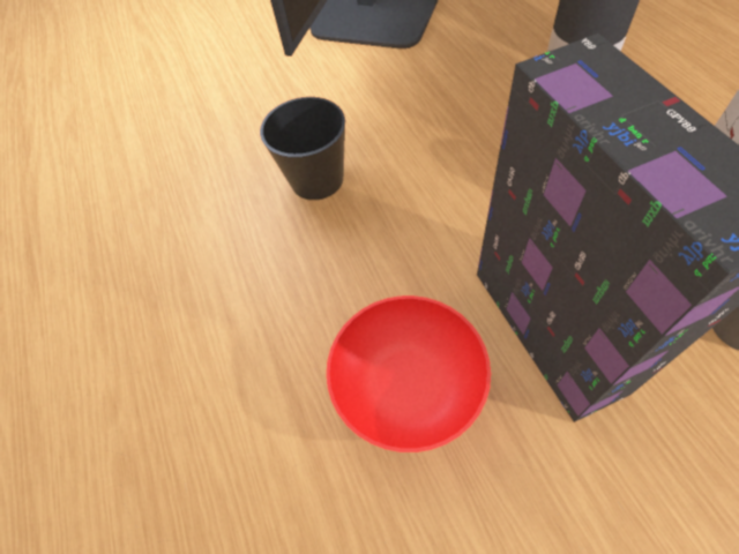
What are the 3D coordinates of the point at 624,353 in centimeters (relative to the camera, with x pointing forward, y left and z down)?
(28.4, -15.2, 4.6)

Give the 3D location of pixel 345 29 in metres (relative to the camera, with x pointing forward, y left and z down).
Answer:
(0.695, 0.035, -0.361)

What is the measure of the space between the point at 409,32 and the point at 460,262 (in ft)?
1.268

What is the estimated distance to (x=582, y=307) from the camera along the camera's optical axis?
308mm

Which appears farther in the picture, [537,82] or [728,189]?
[537,82]

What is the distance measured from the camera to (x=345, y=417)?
1.238 feet

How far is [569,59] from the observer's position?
0.886 feet

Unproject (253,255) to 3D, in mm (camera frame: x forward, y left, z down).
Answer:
(510, 124, -23)

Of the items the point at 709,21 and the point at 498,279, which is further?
the point at 709,21

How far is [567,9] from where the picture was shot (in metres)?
0.559

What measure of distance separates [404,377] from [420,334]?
4.3cm

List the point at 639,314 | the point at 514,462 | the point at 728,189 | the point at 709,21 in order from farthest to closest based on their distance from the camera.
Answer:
the point at 709,21 → the point at 514,462 → the point at 639,314 → the point at 728,189

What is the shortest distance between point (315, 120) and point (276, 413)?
0.315m

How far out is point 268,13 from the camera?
75.6cm

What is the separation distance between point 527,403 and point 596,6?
44.7 cm

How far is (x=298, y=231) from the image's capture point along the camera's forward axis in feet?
1.712

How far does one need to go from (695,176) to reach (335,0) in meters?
0.676

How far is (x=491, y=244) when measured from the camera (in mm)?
407

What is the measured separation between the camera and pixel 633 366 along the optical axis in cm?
28.2

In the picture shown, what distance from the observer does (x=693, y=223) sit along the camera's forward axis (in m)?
0.206

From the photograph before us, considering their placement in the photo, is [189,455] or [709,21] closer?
[189,455]

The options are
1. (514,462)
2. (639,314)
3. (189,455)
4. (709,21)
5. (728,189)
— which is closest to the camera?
(728,189)

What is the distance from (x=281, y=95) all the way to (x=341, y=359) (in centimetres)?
40.5
